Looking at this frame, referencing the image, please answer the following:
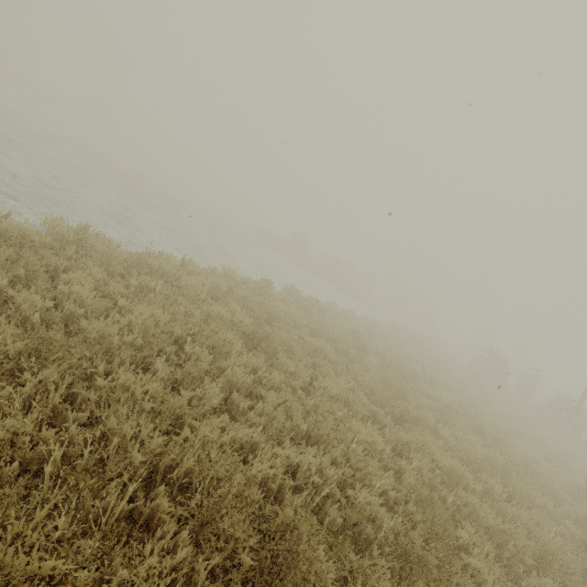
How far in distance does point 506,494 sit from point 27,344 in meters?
8.24

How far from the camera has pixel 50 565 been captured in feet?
5.29

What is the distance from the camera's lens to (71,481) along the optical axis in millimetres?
2537

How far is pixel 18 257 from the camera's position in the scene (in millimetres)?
4699

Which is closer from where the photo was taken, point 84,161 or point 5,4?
point 84,161

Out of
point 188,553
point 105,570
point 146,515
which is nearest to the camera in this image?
point 105,570

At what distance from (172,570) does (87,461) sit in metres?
1.17

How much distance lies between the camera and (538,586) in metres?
4.22

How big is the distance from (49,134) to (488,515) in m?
25.4

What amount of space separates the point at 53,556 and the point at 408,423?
6.90 metres

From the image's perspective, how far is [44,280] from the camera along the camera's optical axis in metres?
4.16

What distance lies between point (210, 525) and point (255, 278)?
1185 cm

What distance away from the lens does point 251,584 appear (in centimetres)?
234

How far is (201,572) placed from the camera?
2.25m

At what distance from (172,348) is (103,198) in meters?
10.0

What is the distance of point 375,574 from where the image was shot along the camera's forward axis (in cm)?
269

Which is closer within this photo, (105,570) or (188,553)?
(105,570)

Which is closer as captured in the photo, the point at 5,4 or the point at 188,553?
the point at 188,553

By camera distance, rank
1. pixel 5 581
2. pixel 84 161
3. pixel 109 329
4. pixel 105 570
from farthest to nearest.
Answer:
pixel 84 161
pixel 109 329
pixel 105 570
pixel 5 581

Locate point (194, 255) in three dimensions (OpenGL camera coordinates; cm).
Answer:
(-392, 151, -1166)

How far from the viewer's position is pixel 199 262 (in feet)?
36.4

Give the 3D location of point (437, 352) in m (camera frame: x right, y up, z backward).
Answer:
(11.14, -4.59, -22.78)
